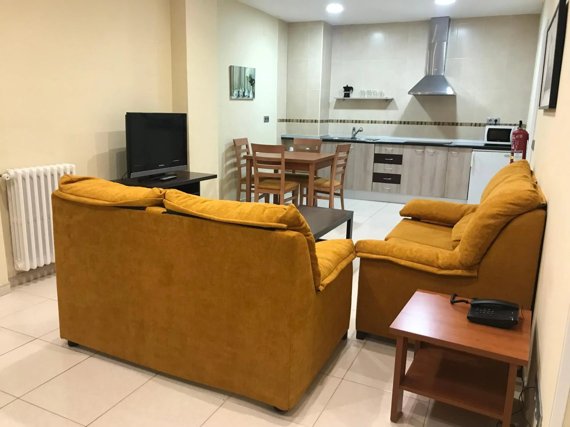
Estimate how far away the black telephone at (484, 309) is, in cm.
190.1
